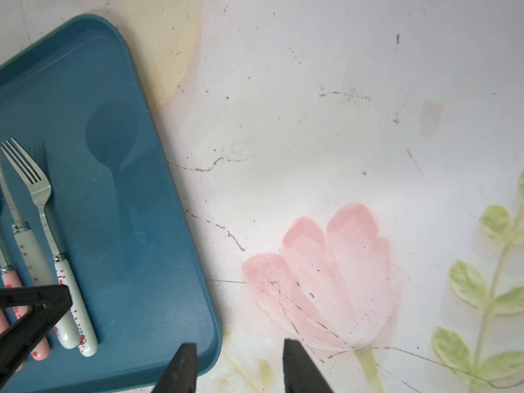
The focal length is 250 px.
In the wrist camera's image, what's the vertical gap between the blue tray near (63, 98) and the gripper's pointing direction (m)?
up by 0.078 metres
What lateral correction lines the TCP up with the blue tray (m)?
left by 0.144 metres
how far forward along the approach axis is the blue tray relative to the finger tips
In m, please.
0.156 metres
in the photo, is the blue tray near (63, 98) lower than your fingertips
no
